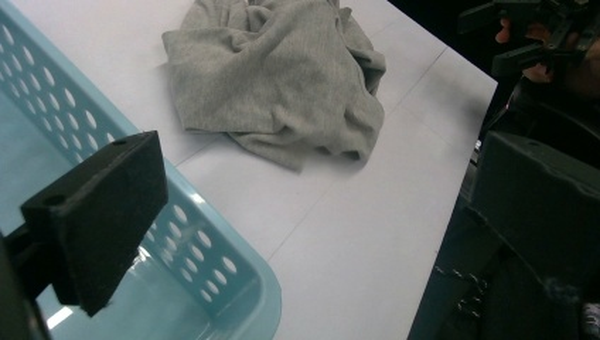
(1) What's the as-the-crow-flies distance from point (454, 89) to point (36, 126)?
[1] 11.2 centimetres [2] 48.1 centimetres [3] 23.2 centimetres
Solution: 2
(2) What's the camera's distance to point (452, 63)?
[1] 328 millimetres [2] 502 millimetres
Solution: 2
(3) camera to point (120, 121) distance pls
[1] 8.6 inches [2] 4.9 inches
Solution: 2
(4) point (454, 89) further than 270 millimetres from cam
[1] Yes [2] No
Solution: 1
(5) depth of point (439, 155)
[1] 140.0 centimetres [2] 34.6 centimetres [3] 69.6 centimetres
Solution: 2
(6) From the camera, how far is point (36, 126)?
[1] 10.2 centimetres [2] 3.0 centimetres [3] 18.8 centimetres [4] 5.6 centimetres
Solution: 3
